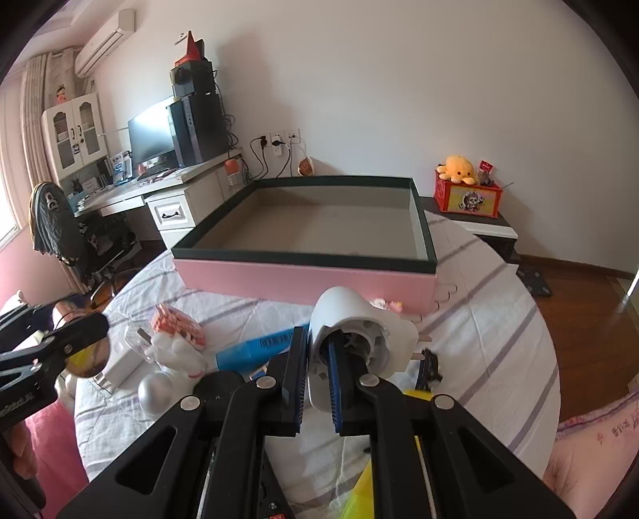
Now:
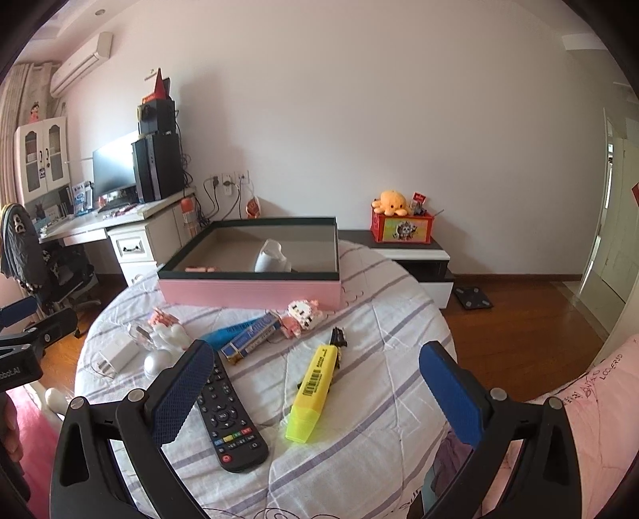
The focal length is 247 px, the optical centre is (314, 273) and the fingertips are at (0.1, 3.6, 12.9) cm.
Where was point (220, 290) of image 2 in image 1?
[256, 276]
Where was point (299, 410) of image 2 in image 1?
[362, 501]
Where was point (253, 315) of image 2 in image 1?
[302, 316]
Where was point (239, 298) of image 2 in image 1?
[282, 288]
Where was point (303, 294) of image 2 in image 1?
[378, 291]
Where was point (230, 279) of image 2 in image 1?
[269, 262]
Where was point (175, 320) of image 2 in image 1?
[185, 324]
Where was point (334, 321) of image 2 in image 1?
[421, 334]
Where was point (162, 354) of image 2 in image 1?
[158, 382]
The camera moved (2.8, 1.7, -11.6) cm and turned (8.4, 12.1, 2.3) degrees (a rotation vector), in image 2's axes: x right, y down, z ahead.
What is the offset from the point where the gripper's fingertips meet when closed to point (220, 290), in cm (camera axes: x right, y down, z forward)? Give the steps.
In image 1: (256, 276)
Lens distortion: small
Corrected for the turn = (256, 276) rotated by (-8.4, -12.1, -2.3) degrees = (197, 318)
Disparity in y = 318 - 290 = 28 px
Pixels from centre = 318 - 273 = 45 px
Depth = (focal length * move down - pixels from centre * move ahead) / disparity = (247 * 1.7 - 45 * (-11.6)) / 28 = (419.9 - (-522)) / 28 = 941.9 / 28 = 33.6 cm
Right of the camera ~ -13.5 cm
Down from the camera ~ 2.4 cm
From the fingertips = (right, down, depth) - fingertips = (-13.5, 2.4, 33.6) - (0.1, 3.6, 12.9) = (-13.6, -1.2, 20.7) cm
Between the fingers? no
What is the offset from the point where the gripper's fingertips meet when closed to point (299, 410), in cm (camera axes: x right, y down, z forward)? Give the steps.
In image 1: (362, 501)
Lens distortion: too large to triangulate
Depth ~ 18.9 cm
Right of the camera ~ -1.3 cm
Down from the camera ~ 11.8 cm
From the fingertips = (right, down, depth) - fingertips = (-1.3, 11.8, 18.9) - (0.1, 3.6, 12.9) = (-1.4, 8.2, 6.0) cm
Between the fingers? no
